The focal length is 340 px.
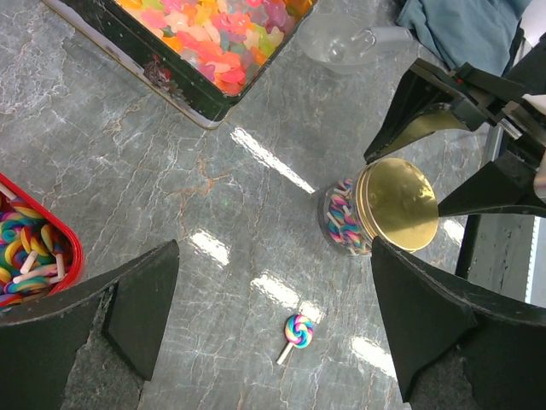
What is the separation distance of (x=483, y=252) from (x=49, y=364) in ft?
1.607

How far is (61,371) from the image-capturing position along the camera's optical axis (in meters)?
0.070

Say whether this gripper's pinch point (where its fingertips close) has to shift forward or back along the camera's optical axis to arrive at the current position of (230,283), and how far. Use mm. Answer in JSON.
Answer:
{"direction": "forward", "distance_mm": 121}

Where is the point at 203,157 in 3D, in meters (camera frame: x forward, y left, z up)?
(0.284, 0.063, 0.041)

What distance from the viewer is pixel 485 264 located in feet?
1.423

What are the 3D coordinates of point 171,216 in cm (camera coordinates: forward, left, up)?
(26.1, 8.3, -0.8)

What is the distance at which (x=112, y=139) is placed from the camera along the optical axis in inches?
9.95

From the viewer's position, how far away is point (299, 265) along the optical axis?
0.304m

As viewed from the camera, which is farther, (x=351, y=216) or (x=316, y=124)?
(x=316, y=124)

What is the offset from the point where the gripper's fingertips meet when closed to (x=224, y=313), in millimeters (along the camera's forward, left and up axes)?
(113, 40, -65)

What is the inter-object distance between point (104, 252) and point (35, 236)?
0.146 feet

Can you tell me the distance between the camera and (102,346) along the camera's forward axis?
0.282 ft

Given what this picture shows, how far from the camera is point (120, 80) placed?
26.6cm

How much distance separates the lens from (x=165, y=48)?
0.761 feet

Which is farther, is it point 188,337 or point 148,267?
point 188,337

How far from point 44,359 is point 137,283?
1.66 inches

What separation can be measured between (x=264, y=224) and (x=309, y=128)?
0.386 ft

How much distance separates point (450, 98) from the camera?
197 millimetres

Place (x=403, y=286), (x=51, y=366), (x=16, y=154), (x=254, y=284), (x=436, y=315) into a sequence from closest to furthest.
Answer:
(x=51, y=366), (x=436, y=315), (x=403, y=286), (x=16, y=154), (x=254, y=284)

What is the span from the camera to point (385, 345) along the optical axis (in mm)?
329

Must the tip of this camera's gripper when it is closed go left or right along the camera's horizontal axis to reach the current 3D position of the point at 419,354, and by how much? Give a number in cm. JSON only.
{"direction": "right", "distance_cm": 4.4}

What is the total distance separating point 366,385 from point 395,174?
0.195 m

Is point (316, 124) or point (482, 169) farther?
point (316, 124)

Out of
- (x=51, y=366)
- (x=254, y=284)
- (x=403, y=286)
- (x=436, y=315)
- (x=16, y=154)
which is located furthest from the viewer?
(x=254, y=284)

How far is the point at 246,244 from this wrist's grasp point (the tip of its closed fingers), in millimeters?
138

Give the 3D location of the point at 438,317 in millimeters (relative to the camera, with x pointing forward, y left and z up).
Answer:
(87, -42, -29)

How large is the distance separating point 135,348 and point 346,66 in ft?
1.234
